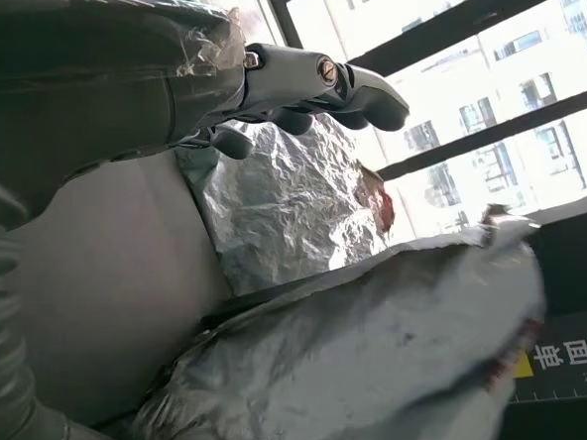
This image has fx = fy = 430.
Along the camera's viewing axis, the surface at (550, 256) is 22.6 centimeters out.
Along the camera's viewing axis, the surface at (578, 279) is 22.2 centimeters out.
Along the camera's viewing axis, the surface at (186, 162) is 39.2 centimeters out.
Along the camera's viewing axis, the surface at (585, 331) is 22.6 centimeters out.
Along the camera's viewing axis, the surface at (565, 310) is 22.9 centimeters out.
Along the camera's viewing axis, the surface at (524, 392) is 24.7 centimeters out.
